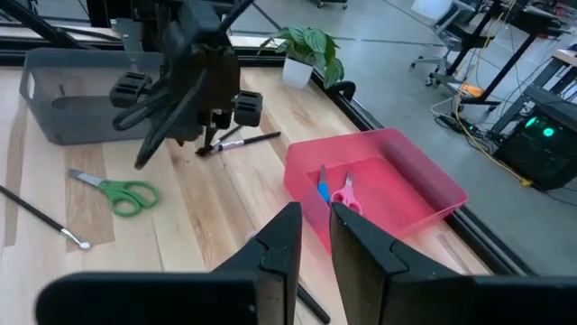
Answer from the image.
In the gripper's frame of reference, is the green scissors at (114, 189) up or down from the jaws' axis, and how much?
You'd move 4.3 in down.
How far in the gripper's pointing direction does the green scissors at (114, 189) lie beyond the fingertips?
The green scissors at (114, 189): 9.9 in.
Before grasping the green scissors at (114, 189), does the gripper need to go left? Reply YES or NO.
YES
